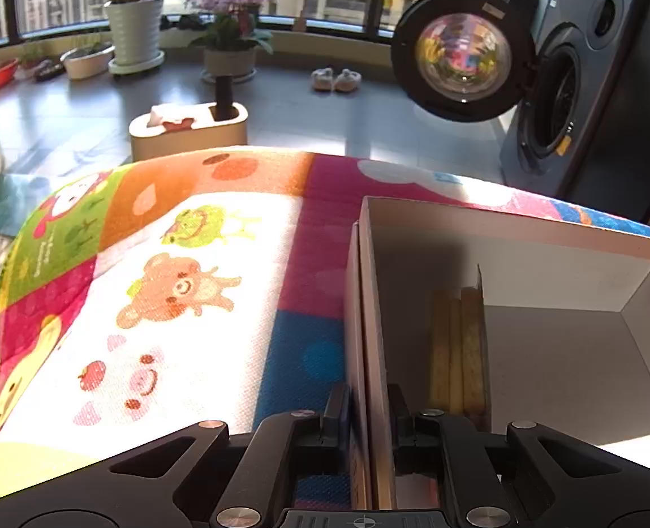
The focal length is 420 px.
What distance is the spot at 598,95 from the camera at? (Unit: inches) Answer: Roughly 30.7 inches from the viewpoint.
Say the depth of the spot at 391,227. (Unit: inches) Answer: The spot at 391,227 sits about 7.9 inches away.
How far does the camera sit from the spot at 123,412? (Unit: inches) Answer: Its depth is about 6.6 inches.
distance the spot at 472,171 and the spot at 261,402
(Unit: inches) Answer: My estimate is 59.0 inches.
Let me know the depth of the spot at 306,485. (Unit: inches) Answer: Somewhere near 6.0 inches.
